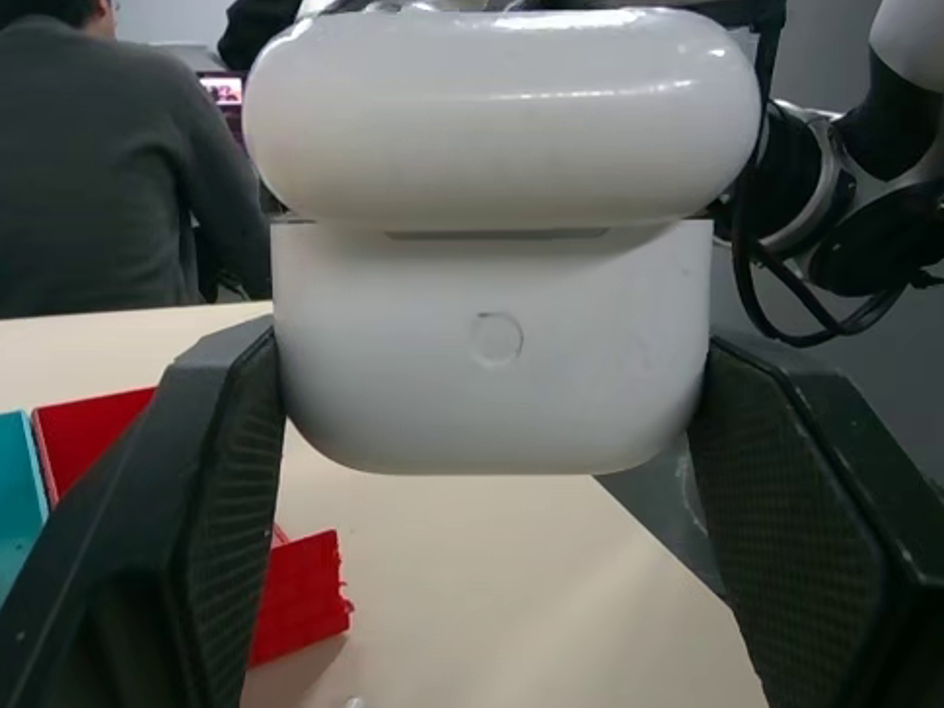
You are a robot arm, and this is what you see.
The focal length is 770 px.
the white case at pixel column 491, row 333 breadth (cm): 5
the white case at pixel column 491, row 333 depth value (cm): 8
